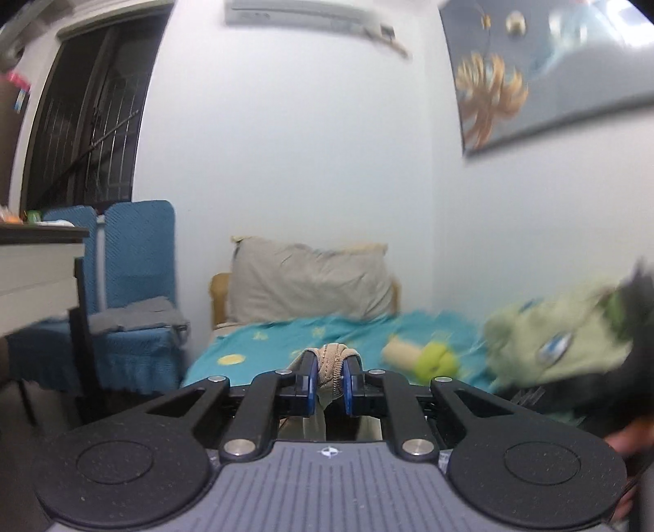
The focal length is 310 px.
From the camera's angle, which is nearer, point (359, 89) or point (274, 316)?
point (274, 316)

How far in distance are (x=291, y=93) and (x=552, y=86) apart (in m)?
1.179

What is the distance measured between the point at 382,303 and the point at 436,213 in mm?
617

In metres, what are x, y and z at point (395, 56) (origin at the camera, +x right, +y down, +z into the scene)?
(0.379, -1.338, 1.382)

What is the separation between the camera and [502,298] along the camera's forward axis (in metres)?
1.086

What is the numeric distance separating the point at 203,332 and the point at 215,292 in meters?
0.248

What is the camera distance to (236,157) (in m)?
1.280

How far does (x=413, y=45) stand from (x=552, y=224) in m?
1.409

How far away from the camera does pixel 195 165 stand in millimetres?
1241

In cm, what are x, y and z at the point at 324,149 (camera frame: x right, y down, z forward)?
(-2.8, -65.3, 136.3)

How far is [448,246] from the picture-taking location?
4.665 feet

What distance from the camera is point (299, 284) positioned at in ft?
3.833

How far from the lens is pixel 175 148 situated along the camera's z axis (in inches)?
47.62

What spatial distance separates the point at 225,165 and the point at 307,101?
0.521 m

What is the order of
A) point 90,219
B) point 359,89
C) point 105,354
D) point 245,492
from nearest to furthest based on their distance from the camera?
point 245,492 < point 105,354 < point 90,219 < point 359,89

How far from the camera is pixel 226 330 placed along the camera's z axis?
1.050 metres

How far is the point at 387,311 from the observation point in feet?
4.187

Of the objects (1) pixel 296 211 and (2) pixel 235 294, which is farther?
(1) pixel 296 211

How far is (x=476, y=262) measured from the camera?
1.230m

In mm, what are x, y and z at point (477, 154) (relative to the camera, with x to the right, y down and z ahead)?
(646, -576, 1141)

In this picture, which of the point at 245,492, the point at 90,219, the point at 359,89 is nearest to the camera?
the point at 245,492

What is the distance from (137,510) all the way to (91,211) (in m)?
1.590
